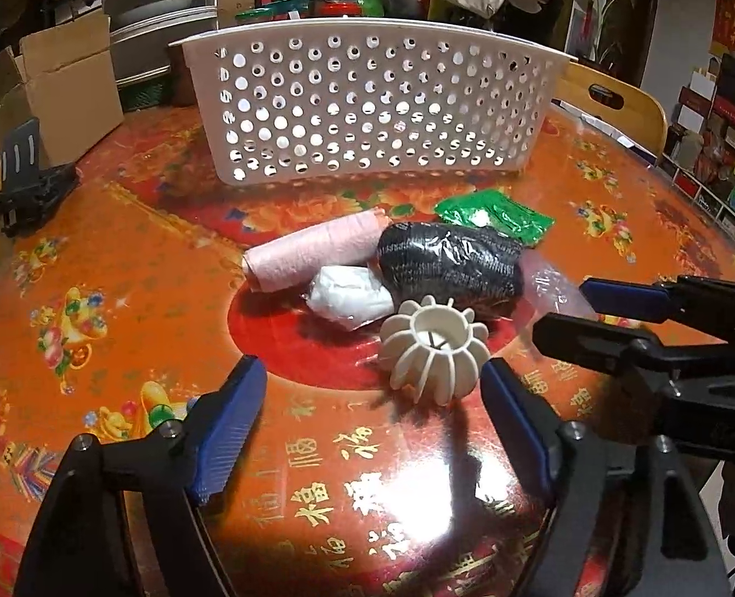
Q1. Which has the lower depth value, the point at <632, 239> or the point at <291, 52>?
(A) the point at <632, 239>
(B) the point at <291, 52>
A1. B

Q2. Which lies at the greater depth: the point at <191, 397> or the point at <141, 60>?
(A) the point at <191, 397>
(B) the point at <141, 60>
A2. B

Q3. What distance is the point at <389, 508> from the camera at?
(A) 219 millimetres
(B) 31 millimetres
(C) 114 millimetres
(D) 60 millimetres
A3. C

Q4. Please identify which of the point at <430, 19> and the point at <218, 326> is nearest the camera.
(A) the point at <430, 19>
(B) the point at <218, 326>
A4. B

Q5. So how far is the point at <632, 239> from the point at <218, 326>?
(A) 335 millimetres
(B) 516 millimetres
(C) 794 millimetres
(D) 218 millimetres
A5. A

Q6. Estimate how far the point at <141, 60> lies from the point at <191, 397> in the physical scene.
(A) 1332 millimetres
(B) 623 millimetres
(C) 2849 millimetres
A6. B

